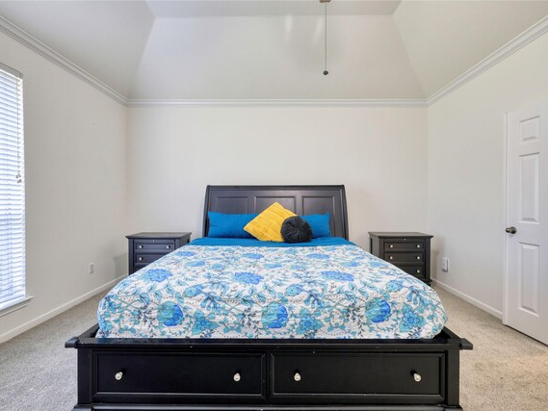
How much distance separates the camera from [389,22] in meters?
3.39

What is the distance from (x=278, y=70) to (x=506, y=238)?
10.9 feet

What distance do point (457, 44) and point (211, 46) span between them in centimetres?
296

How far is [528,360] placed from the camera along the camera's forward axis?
84.1 inches

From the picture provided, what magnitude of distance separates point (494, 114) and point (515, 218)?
1.18m

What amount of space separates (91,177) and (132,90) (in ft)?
4.85

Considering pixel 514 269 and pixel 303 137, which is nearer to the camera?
pixel 514 269

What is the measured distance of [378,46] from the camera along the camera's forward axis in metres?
3.58

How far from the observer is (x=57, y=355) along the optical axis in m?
2.20

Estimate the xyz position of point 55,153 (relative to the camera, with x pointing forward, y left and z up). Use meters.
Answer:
(2.95, 2.36, 0.56)

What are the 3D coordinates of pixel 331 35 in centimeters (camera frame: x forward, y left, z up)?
(346, -73, 216)

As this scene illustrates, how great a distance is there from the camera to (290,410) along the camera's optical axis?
4.92ft

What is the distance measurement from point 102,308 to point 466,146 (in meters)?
4.09

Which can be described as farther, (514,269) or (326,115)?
(326,115)

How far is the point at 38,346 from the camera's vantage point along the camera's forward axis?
233cm

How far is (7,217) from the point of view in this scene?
8.04 ft

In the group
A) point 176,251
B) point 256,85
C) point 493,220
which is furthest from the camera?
point 256,85

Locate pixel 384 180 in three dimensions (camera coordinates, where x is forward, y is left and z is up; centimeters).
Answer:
(421, -171, 39)

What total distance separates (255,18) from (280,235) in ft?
8.76

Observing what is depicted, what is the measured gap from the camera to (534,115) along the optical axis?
246 cm

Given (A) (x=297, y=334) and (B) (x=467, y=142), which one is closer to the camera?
(A) (x=297, y=334)

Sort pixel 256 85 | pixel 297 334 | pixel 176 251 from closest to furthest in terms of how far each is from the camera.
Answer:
pixel 297 334, pixel 176 251, pixel 256 85

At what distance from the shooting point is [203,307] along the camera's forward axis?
1.56 metres
